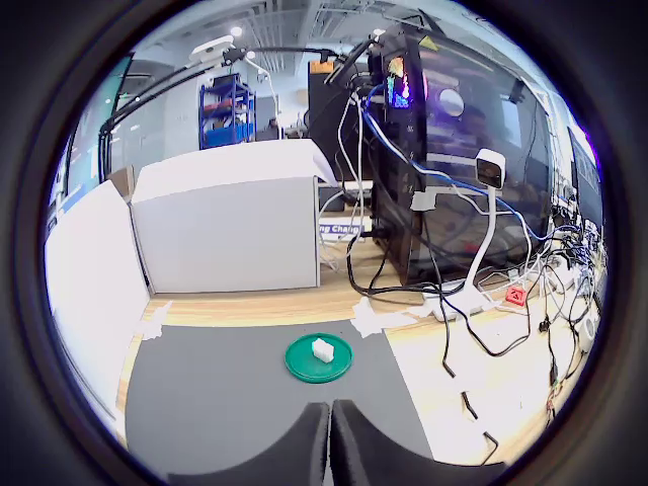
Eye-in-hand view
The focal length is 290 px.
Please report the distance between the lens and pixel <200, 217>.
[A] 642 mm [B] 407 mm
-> [B] 407 mm
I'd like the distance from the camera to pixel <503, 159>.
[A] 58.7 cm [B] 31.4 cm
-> [B] 31.4 cm
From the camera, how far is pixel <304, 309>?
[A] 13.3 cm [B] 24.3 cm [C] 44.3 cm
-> [C] 44.3 cm
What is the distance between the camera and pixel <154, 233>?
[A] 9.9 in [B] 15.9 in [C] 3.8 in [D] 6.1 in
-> [B] 15.9 in
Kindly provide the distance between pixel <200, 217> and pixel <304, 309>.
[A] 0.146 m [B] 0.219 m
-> [B] 0.219 m
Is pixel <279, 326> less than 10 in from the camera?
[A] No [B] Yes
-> [A] No
